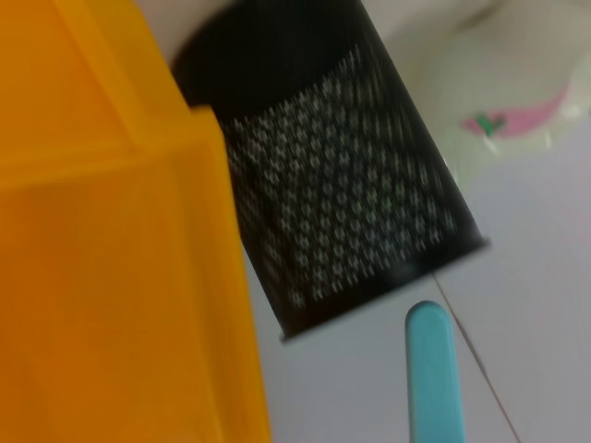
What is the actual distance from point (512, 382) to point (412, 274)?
368mm

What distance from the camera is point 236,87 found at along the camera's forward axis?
0.187m

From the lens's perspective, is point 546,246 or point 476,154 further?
point 546,246

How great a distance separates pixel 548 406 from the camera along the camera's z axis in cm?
48.8

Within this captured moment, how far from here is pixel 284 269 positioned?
181 mm

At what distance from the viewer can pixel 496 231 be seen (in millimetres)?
539

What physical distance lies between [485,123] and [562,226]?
13.74 inches

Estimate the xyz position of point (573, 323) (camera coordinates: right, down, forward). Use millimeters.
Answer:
(263, 97, 546)

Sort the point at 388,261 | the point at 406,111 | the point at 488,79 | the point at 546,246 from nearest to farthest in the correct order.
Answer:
the point at 388,261 → the point at 406,111 → the point at 488,79 → the point at 546,246

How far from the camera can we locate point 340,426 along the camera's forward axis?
0.371 metres

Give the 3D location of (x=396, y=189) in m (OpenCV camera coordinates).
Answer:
(0.029, -0.010, 0.173)

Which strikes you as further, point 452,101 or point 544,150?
point 544,150

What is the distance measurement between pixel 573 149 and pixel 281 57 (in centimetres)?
58.5

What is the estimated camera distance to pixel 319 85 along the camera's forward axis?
17.9cm

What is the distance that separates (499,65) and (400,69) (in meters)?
0.063

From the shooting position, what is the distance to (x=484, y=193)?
0.551 metres

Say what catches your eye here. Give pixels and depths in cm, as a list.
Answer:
- pen holder (342,194): 17.4 cm

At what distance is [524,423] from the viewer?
0.467 m
